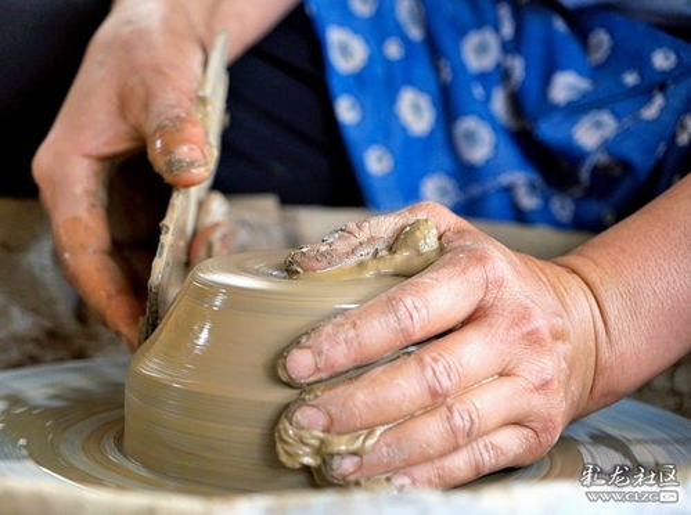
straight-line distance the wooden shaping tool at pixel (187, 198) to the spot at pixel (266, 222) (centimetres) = 21.2
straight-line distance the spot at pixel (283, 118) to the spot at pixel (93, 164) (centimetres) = 19.8
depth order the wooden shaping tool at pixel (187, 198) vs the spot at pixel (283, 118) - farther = spot at pixel (283, 118)
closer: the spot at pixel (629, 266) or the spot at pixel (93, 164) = spot at pixel (629, 266)
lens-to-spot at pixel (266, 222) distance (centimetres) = 99.2
